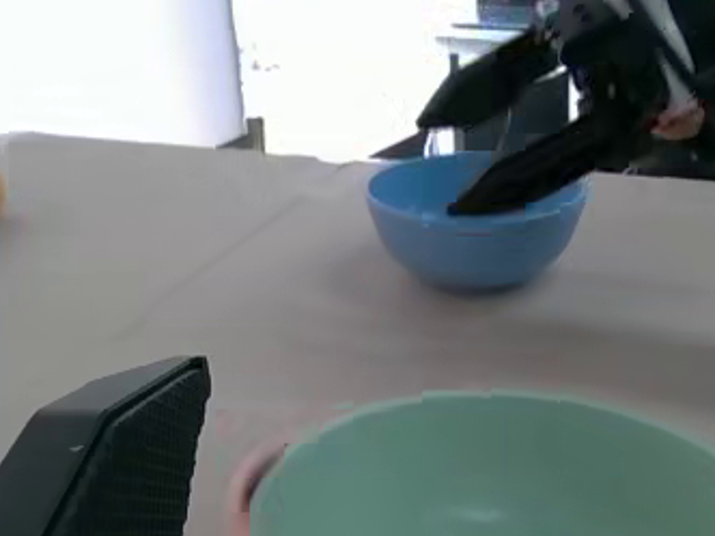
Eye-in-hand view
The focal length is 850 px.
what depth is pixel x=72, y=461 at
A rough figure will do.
approx. 72 mm
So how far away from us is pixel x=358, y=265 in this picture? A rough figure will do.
approx. 550 mm
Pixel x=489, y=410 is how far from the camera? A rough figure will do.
approx. 269 mm
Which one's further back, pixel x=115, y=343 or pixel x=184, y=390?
pixel x=115, y=343
